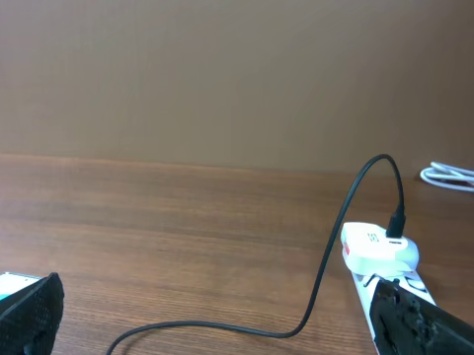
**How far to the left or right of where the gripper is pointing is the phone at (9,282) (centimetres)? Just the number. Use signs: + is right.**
-22.3

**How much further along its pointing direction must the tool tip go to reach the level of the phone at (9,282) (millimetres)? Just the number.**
187

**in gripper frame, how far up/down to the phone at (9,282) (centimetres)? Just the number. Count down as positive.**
17.1

